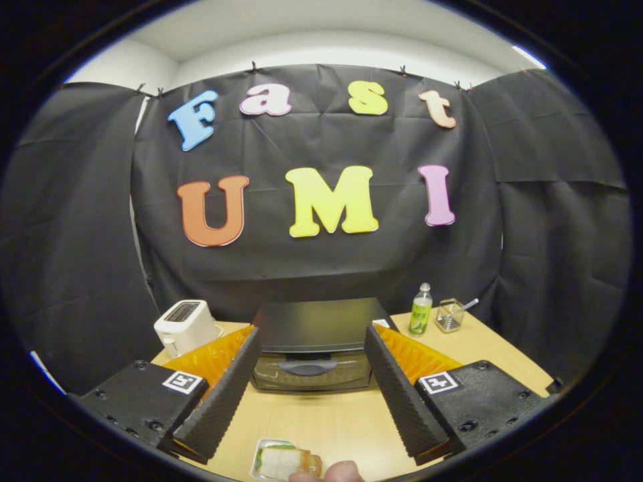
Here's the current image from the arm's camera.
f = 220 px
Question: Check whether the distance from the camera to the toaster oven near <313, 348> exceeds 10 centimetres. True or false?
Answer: True.

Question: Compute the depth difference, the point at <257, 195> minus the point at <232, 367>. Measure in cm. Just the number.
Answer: 70.9

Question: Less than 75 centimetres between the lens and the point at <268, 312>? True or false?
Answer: True.

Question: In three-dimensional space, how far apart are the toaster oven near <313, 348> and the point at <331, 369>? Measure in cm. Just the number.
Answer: 5.9

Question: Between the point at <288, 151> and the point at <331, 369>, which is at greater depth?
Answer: point at <288, 151>

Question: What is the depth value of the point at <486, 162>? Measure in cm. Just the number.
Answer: 79.4

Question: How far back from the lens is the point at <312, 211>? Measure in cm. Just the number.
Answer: 81.1

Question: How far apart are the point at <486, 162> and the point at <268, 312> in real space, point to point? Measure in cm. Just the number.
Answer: 124.0

